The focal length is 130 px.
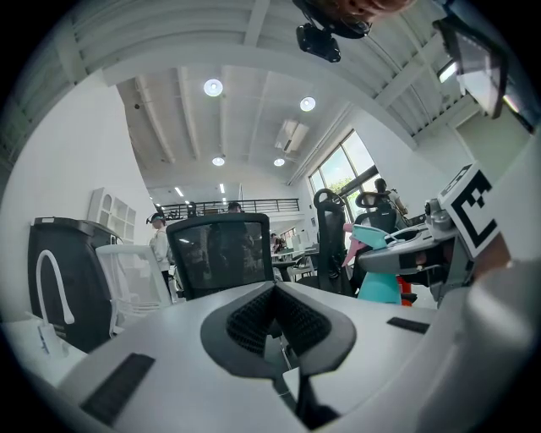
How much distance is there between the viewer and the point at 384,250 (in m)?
0.124

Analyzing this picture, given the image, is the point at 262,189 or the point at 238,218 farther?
the point at 262,189

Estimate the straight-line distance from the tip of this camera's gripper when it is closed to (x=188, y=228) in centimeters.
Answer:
53.6

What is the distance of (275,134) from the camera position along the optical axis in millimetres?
4728

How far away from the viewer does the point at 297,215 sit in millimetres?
6206

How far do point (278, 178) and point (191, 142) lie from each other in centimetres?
451.1

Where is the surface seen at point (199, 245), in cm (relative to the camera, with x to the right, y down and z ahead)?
(-32.2, 12.9, 51.9)

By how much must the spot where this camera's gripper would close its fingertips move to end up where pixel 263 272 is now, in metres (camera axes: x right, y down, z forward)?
(-0.046, 0.216, 0.474)

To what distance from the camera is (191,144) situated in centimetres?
478.9

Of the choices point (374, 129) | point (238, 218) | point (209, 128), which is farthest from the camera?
point (209, 128)

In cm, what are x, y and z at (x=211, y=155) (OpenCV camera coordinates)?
(-299.5, -311.9, 572.8)

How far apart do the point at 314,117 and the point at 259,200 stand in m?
4.212

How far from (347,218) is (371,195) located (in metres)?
4.205

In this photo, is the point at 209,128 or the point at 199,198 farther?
the point at 199,198

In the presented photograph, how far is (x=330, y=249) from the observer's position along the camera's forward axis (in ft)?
2.487

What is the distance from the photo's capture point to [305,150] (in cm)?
502.5

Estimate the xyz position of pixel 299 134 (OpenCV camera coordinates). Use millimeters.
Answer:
(1089, -3144, 4330)

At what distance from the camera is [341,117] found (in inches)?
123.44

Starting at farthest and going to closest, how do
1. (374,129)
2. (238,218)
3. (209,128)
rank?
(209,128) → (374,129) → (238,218)

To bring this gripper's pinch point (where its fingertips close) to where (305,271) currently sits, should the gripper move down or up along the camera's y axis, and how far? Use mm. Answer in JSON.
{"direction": "down", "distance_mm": 845}

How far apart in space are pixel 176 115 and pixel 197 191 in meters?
3.471

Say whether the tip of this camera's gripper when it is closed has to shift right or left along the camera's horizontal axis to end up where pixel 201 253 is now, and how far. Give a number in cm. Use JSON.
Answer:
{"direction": "left", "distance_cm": 32.4}

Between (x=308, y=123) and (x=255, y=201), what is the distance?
404.8 centimetres

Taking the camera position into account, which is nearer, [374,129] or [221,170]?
[374,129]

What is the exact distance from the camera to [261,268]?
0.580 m

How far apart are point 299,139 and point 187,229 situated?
17.697 feet

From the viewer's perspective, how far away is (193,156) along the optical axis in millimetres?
5545
